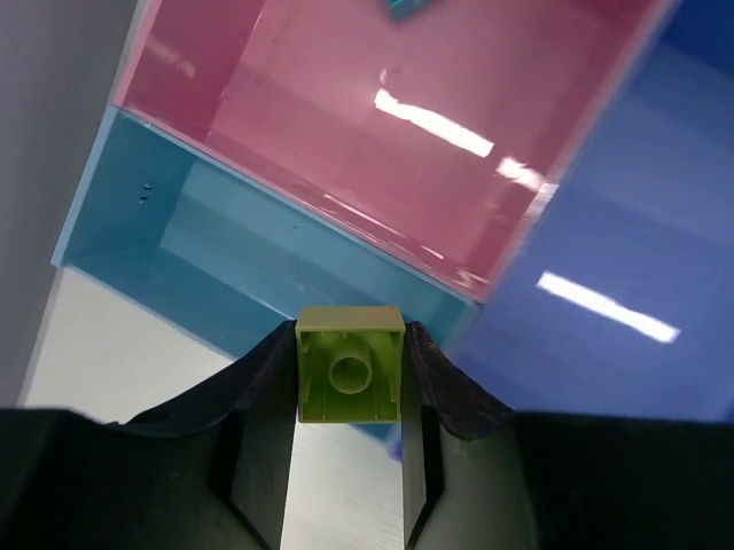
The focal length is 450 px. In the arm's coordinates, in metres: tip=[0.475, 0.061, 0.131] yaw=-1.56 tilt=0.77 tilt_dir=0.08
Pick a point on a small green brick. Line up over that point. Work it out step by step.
Small green brick: pixel (350, 346)
Spot straight below the gripper: (345, 332)
Gap right in the image ≈ 0.004 m
Gap up in the image ≈ 0.001 m
Image right, in the arm's axes = (cos(yaw), sin(yaw)) = (cos(-1.56), sin(-1.56)) = (0.011, -1.000)
Image up, in the arm's axes = (-sin(yaw), cos(yaw)) = (1.000, 0.011)
Move = gap right * image right + gap up * image up = 0.004 * (0.011, -1.000) + 0.001 * (1.000, 0.011) = (0.001, -0.004) m
Goal = tip + move = (0.475, 0.061) + (0.001, -0.004) = (0.476, 0.057) m
Length of the move = sqrt(0.001^2 + (-0.004)^2) = 0.004 m
Lined up before moving (within 0.02 m)? 0.004 < 0.02, so yes
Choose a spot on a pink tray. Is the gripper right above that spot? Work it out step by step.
Pink tray: pixel (421, 131)
Spot straight below the gripper: (345, 332)
Gap right in the image ≈ 0.030 m
Gap up in the image ≈ 0.085 m
Image right, in the arm's axes = (cos(yaw), sin(yaw)) = (cos(-1.56), sin(-1.56)) = (0.011, -1.000)
Image up, in the arm's axes = (-sin(yaw), cos(yaw)) = (1.000, 0.011)
Move = gap right * image right + gap up * image up = 0.030 * (0.011, -1.000) + 0.085 * (1.000, 0.011) = (0.085, -0.029) m
Goal = tip + move = (0.475, 0.061) + (0.085, -0.029) = (0.560, 0.032) m
Length of the move = sqrt(0.085^2 + (-0.029)^2) = 0.090 m
Lined up (within 0.02 m)? 0.090 >= 0.02, so no
